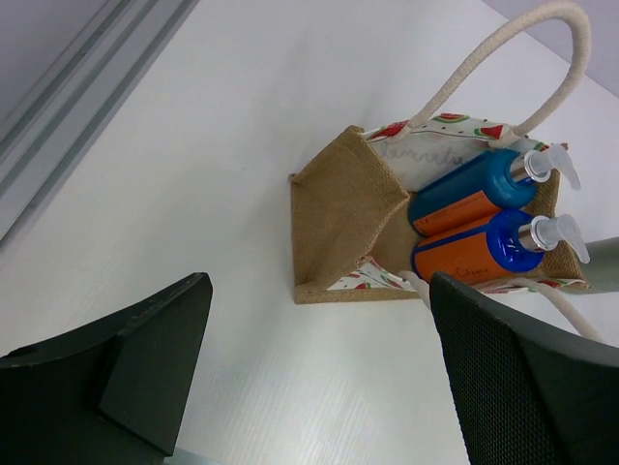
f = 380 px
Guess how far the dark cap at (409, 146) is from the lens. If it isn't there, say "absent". absent
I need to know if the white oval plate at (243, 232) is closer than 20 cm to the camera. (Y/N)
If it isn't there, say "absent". absent
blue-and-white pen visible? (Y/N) N
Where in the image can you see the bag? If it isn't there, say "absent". (345, 221)
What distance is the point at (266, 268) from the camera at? roughly 38.7 cm
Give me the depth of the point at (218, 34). roughly 43.5 cm
